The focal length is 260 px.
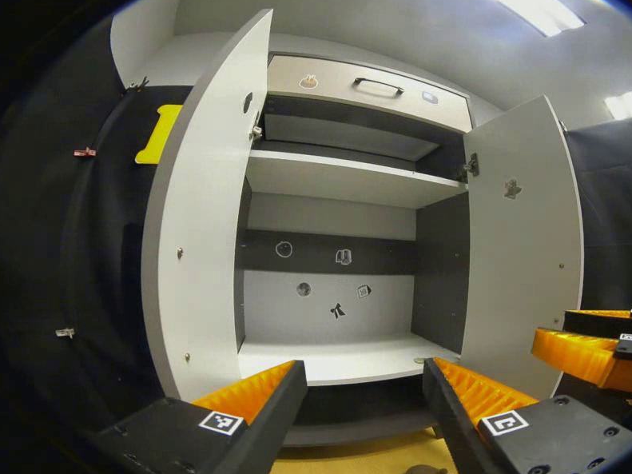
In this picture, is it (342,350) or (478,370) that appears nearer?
(478,370)

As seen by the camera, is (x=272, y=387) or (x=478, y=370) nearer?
(x=272, y=387)

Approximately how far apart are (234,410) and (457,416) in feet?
0.327

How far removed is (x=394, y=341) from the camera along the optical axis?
60.8 cm

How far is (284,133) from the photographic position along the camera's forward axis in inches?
25.42

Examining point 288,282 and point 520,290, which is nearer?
point 520,290

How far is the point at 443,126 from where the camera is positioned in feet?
1.658

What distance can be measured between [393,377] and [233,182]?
18.91 inches

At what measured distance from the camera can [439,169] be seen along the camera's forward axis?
0.618 metres

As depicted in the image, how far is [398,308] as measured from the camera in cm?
69.6

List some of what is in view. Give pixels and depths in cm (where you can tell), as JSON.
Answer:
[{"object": "yellow floor", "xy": [375, 471]}, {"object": "shoe cabinet", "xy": [351, 271], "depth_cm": 69.2}]

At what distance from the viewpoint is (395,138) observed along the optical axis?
2.013 feet

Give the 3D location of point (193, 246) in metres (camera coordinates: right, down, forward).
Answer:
(-0.115, 0.009, 0.220)

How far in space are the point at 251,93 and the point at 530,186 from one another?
491mm

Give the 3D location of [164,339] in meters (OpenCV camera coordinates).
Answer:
(-0.112, 0.079, 0.145)

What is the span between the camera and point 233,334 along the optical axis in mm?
370

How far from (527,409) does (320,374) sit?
432 millimetres

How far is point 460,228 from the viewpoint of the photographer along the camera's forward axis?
1.716ft
